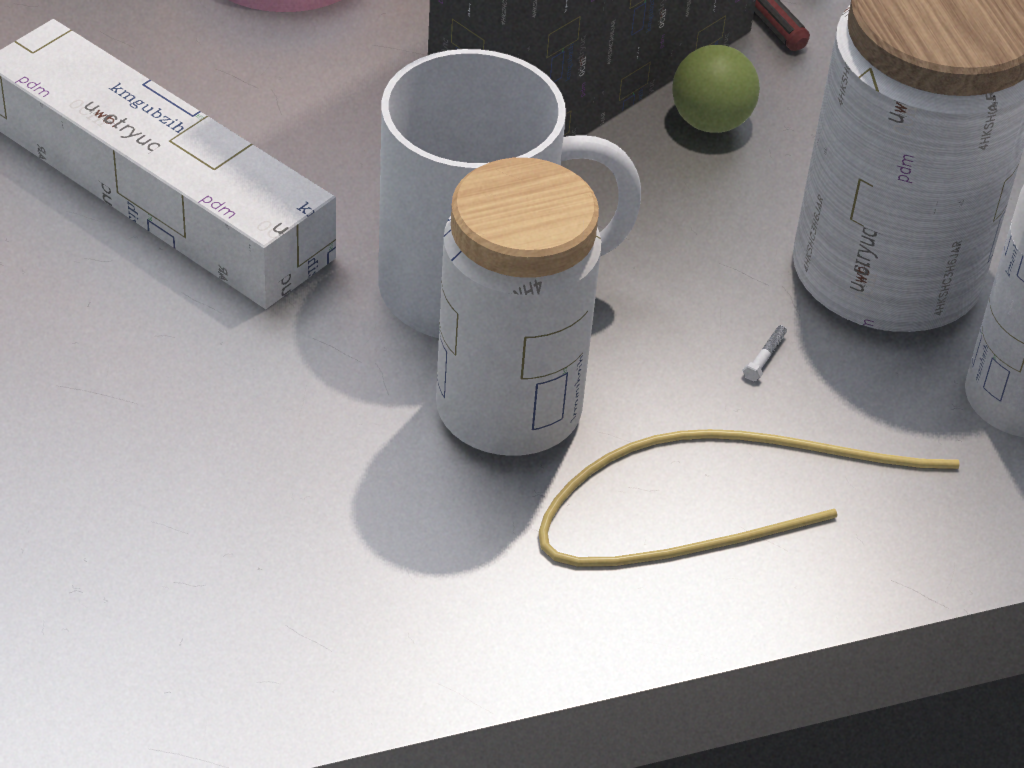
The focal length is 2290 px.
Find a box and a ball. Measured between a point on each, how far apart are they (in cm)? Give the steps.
Box: at (165, 164), depth ≈ 103.6 cm
Ball: at (716, 88), depth ≈ 110.3 cm
Difference across the image ≈ 25.9 cm
Depth difference = 110.3 − 103.6 = 6.7 cm
Straight-line distance = √(difference across the image² + depth difference²) = √(25.9² + 6.7²) = 26.8 cm
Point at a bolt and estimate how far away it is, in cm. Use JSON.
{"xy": [764, 355], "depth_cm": 102.1}
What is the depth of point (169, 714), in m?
0.879
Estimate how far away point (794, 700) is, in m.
0.547
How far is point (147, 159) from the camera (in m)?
1.038
